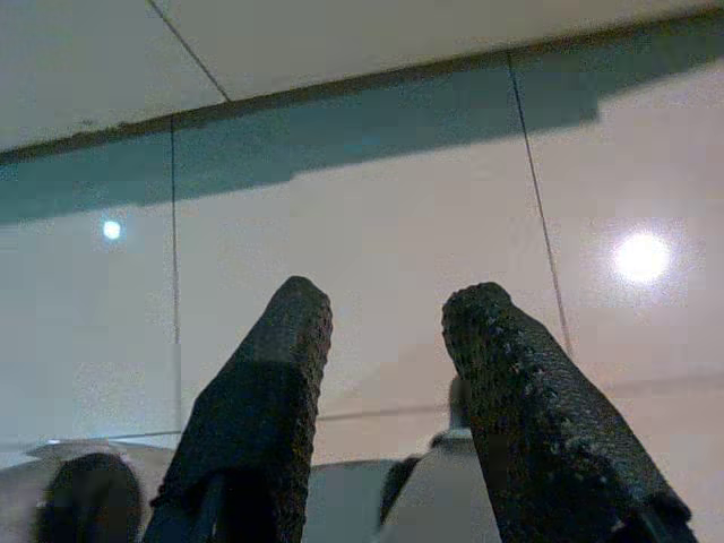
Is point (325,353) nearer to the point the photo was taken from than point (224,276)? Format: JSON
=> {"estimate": true}
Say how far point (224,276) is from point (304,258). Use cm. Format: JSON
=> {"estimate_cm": 13.6}
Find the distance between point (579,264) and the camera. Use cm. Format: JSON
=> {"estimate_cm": 66.5}
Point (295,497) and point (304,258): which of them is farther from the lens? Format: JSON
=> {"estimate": "point (304,258)"}
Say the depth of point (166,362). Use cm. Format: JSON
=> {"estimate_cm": 72.5}
